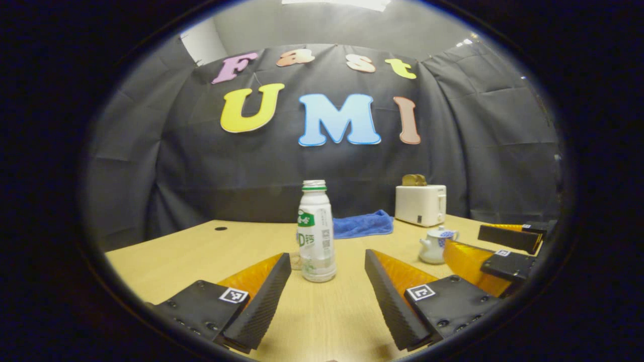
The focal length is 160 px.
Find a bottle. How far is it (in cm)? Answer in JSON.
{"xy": [316, 249], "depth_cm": 23.9}
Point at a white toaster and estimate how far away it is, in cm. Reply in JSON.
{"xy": [421, 200], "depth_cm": 53.6}
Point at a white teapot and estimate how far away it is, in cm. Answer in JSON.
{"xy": [432, 249], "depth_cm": 25.1}
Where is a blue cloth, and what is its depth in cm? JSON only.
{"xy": [372, 224], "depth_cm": 56.2}
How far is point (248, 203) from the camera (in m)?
0.700
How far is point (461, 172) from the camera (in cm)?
74.6
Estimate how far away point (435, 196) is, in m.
0.507
